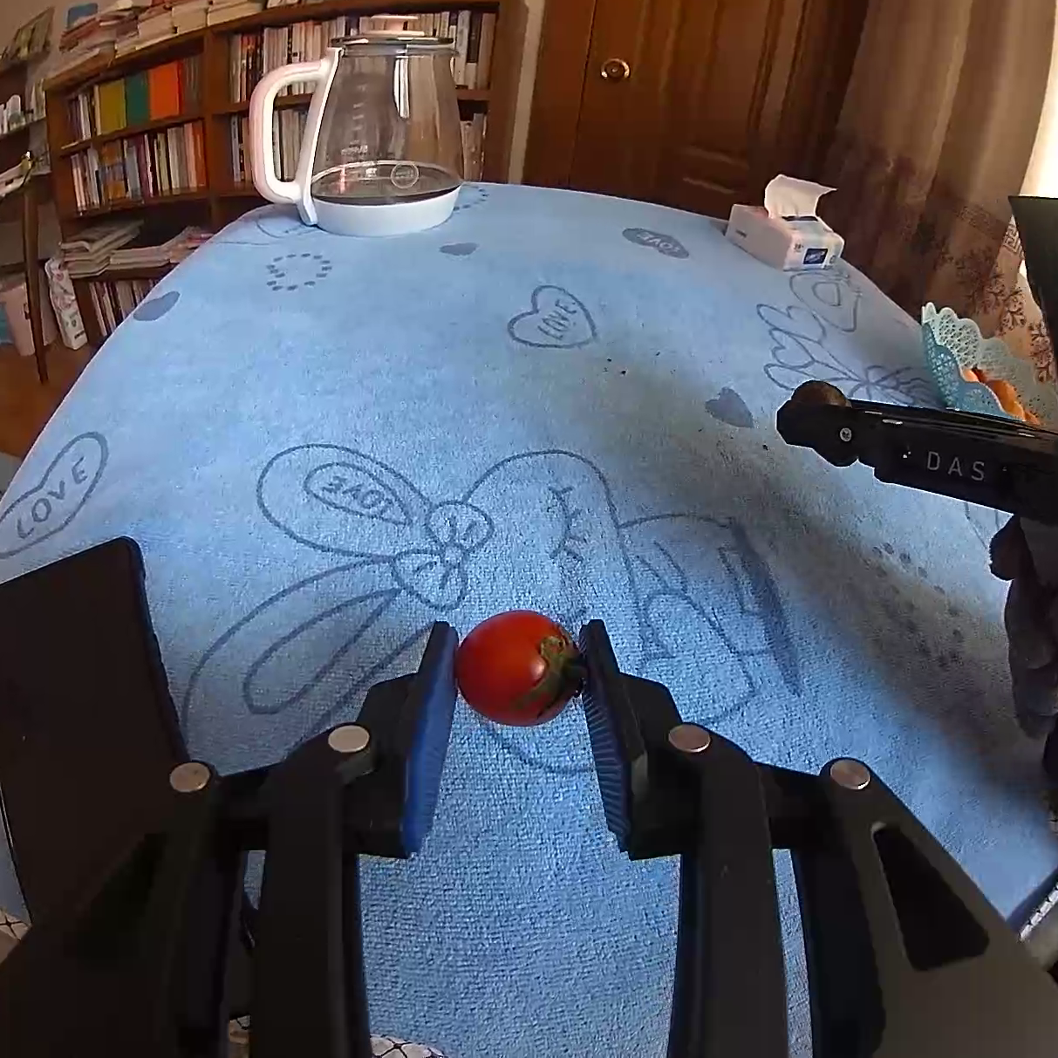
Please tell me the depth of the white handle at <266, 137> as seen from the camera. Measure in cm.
About 33.9cm.

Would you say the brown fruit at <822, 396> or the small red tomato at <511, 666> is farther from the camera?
The brown fruit.

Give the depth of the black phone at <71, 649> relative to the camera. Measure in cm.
About 13.0cm.

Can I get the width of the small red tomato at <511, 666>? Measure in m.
About 0.027m.

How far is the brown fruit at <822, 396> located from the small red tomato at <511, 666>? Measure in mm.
About 169mm.

